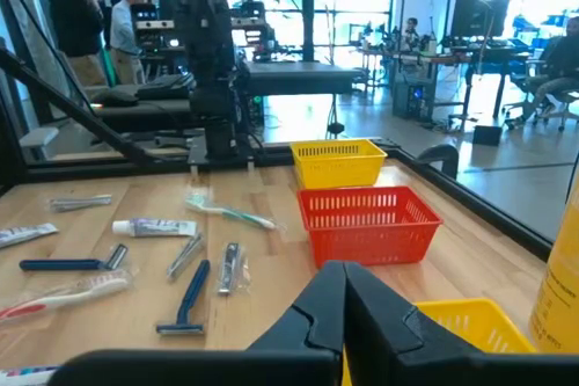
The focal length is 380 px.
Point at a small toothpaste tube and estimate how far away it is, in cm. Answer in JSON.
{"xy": [138, 227], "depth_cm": 47.7}
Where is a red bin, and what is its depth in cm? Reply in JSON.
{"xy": [393, 231], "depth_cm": 41.0}
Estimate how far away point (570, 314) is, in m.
0.260
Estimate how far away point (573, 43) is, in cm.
383.0
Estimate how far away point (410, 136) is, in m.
3.902
